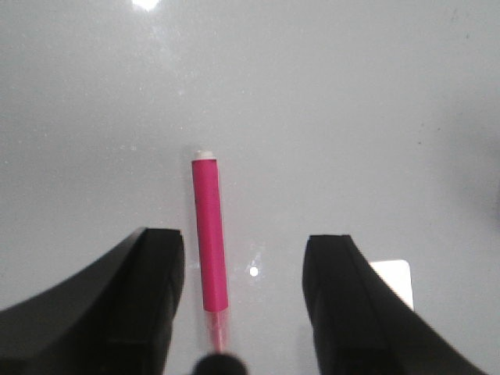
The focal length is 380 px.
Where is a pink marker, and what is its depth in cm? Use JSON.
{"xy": [205, 173], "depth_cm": 23.2}
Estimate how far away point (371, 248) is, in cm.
25.7
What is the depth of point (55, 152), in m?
0.241
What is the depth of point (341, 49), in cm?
26.2
